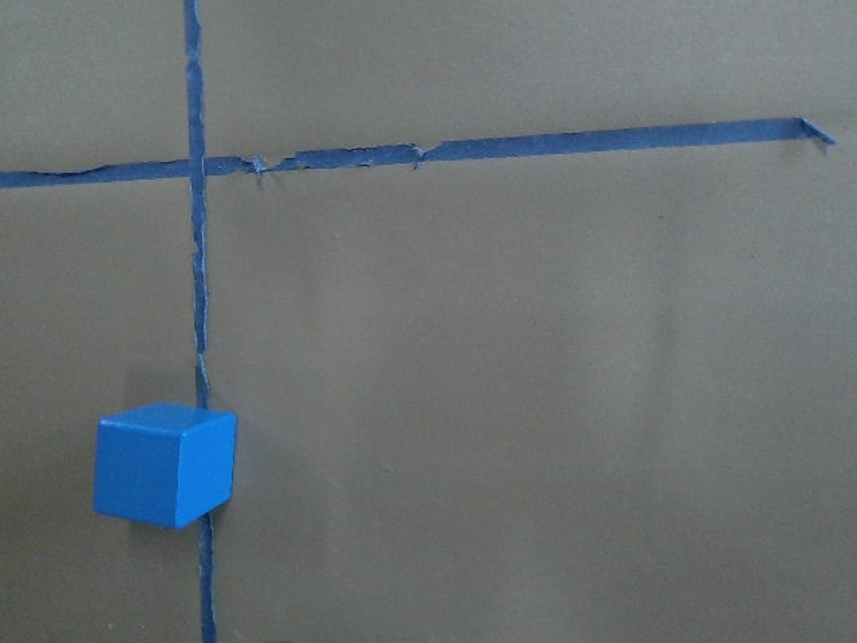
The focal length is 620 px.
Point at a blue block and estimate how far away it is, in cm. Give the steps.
Location: (165, 456)
Edges: (97, 460), (231, 470)
Size in the image = √((231 − 97)² + (470 − 460)²) = 134 px
Real size ≈ 6.7 cm
Depth = focal length × real size ÷ size in the image = 620 × 6.7 ÷ 134 = 31.0 cm
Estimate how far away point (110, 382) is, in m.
0.364
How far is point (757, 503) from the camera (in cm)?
29.3
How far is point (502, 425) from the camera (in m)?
0.317
